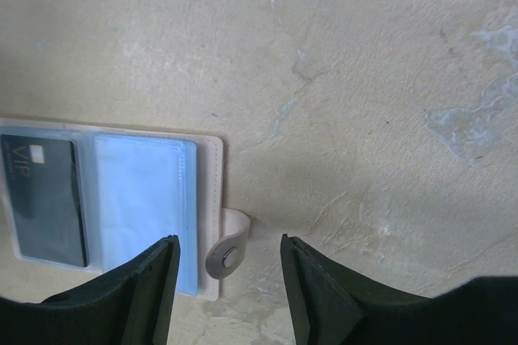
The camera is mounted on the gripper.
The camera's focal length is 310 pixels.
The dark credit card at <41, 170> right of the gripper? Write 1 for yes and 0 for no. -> 0
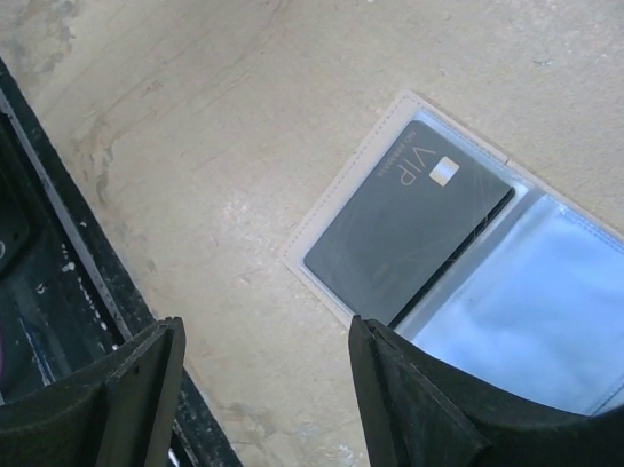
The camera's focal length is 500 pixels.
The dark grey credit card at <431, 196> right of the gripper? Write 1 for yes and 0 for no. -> 1
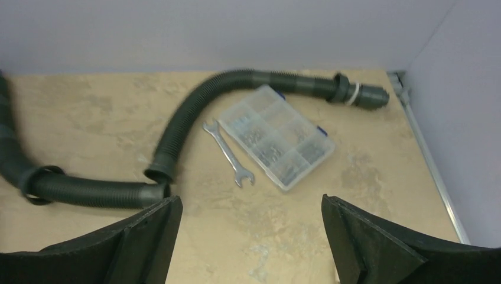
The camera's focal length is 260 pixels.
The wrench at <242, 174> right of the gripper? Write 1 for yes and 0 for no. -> 0
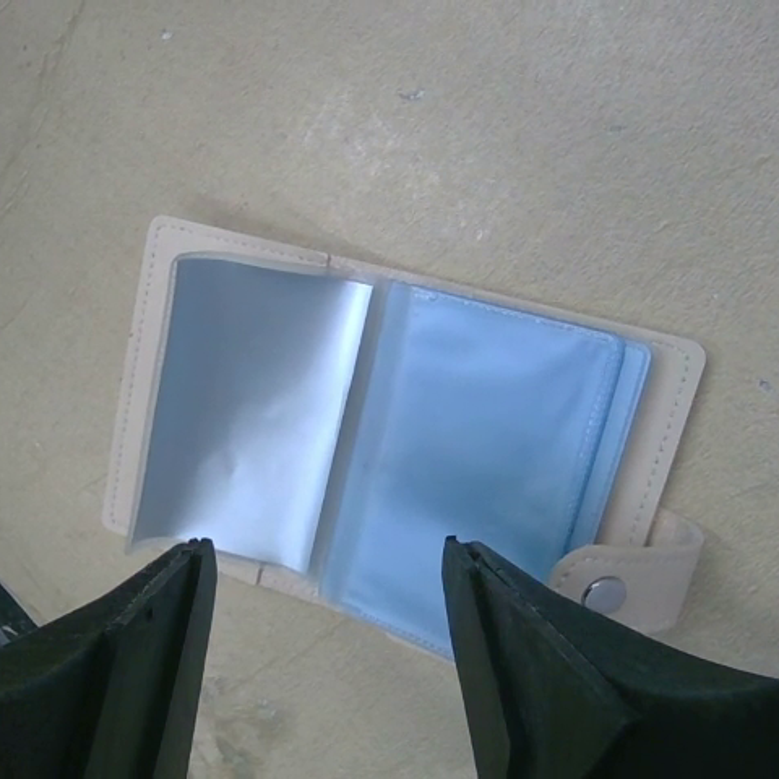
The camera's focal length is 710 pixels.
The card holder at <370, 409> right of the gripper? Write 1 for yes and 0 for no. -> 1
